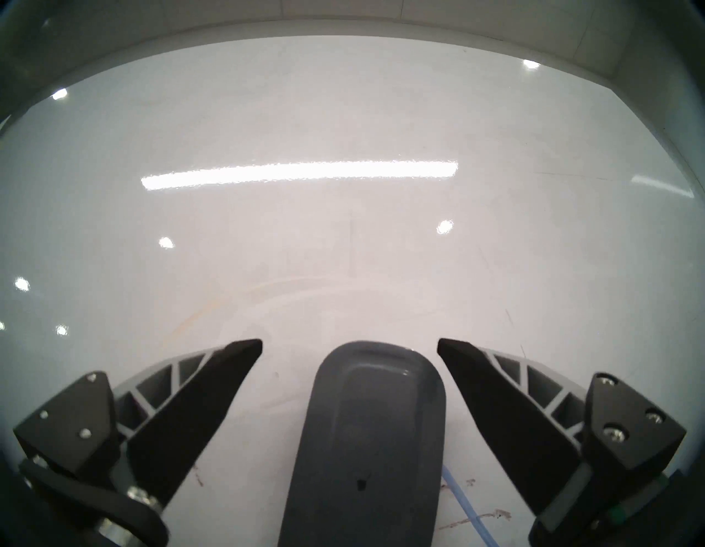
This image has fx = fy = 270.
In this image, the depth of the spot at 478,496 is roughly 11 cm.
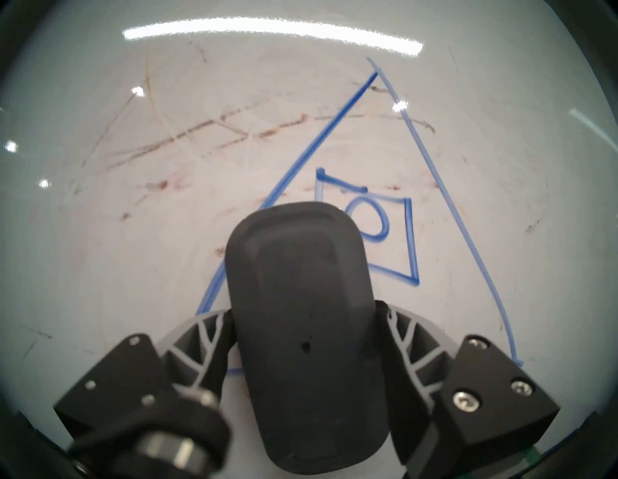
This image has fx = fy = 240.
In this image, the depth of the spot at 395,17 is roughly 15 cm.
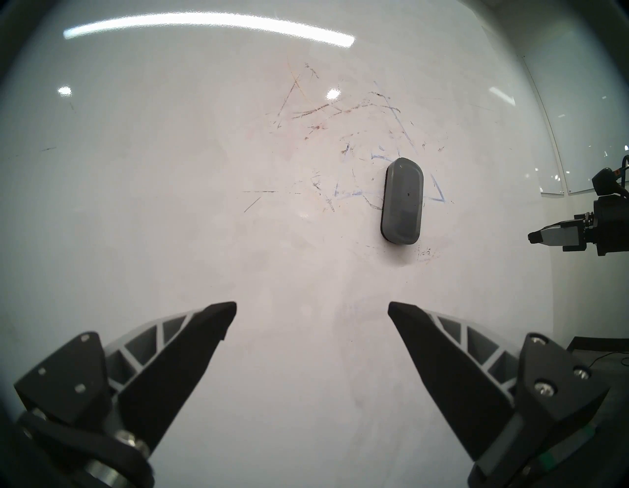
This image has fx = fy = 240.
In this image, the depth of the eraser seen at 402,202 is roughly 32 cm.
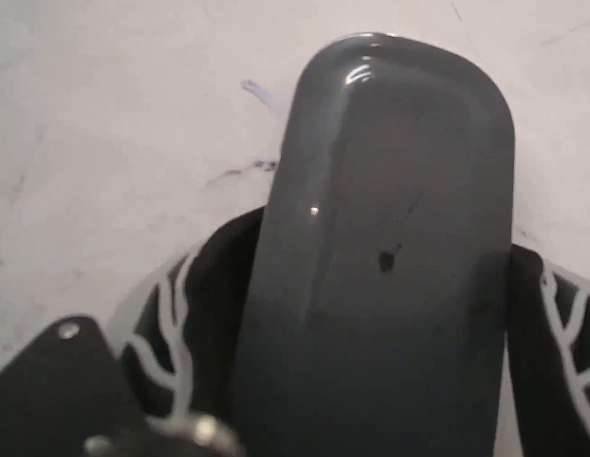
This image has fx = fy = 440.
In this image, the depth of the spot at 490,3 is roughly 13 cm.
